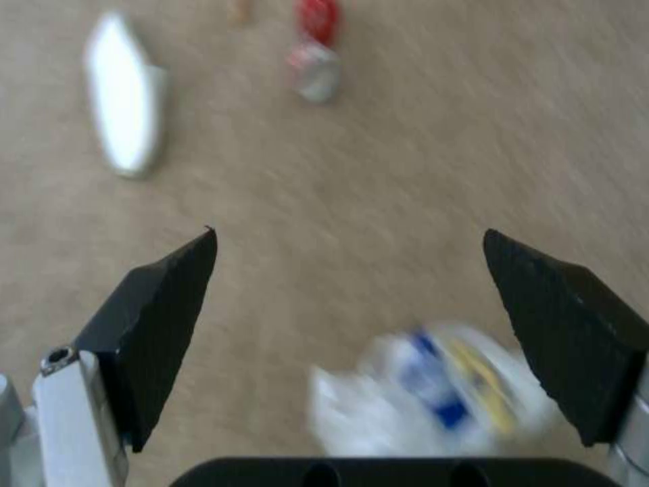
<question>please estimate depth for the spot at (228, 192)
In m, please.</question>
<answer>0.350 meters</answer>
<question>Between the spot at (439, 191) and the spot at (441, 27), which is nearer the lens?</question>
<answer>The spot at (439, 191)</answer>
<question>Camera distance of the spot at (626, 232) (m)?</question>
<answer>0.239 meters</answer>
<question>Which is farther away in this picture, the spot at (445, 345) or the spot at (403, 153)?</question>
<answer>The spot at (403, 153)</answer>
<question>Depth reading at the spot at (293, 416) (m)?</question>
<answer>0.269 meters</answer>
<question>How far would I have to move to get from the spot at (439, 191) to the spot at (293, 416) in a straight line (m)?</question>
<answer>0.194 meters</answer>
